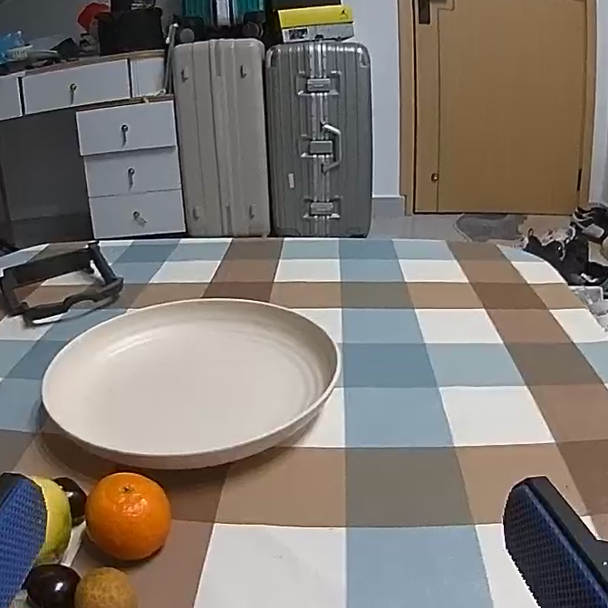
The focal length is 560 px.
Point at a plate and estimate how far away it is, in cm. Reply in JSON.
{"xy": [191, 383], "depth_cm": 39.9}
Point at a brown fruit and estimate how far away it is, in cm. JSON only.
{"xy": [105, 600], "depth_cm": 20.7}
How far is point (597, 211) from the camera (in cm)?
226.5
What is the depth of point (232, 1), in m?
2.004
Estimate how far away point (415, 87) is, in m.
2.375
